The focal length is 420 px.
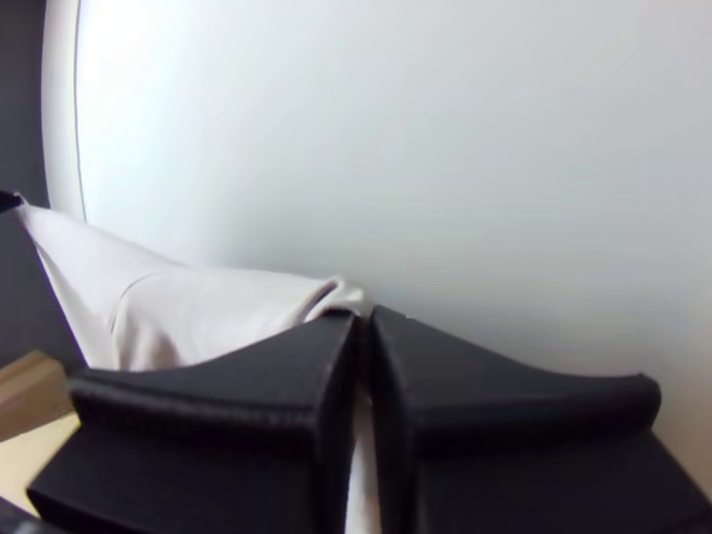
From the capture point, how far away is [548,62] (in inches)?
11.45

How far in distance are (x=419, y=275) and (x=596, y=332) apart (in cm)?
18.8

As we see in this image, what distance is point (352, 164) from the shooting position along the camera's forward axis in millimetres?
430

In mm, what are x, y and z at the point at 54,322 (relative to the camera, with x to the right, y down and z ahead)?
(-1350, 303, 1499)

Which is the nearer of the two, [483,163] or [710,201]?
[710,201]

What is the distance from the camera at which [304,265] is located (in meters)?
0.514

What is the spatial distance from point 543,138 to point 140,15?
761 millimetres

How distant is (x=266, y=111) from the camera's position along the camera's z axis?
480 mm

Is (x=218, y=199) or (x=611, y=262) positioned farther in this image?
(x=218, y=199)

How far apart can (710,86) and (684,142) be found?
5.5 centimetres

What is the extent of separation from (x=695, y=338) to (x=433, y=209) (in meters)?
0.289

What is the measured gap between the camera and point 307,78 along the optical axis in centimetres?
43.4

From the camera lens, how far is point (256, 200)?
53.1 cm

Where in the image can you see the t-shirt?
(175, 300)

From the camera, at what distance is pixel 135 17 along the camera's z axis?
0.631 meters

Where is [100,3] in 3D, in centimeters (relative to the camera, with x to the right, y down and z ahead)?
(-65.1, -62.6, 72.6)

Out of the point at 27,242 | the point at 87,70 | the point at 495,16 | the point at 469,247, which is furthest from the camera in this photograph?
the point at 27,242

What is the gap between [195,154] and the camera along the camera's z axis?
0.591m
